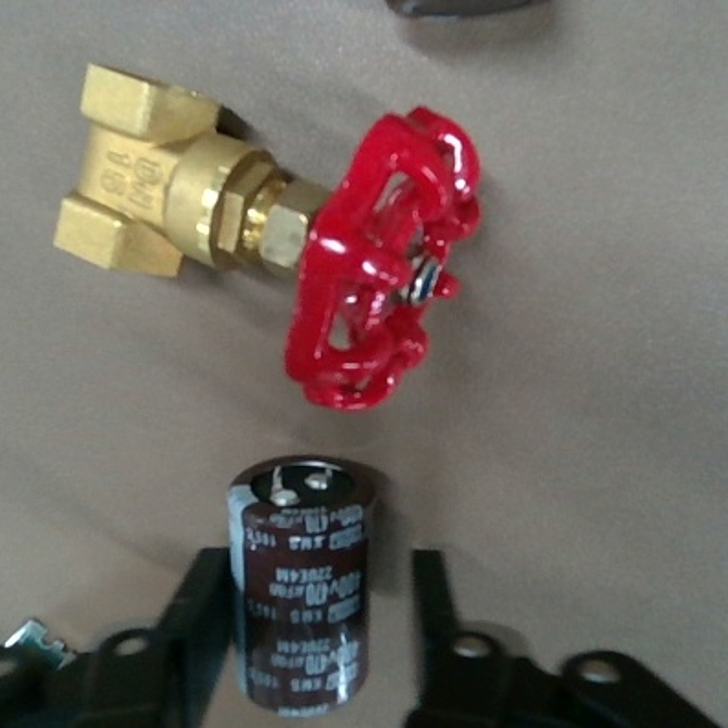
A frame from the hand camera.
1. If a horizontal line swept up the image from its bottom edge, which would it touch first, the electrolytic capacitor or the red-handled valve?
The electrolytic capacitor
2. Suppose the picture is drawn on a screen starting at its top row. Which shows up first, the electrolytic capacitor or the red-handled valve?
The red-handled valve
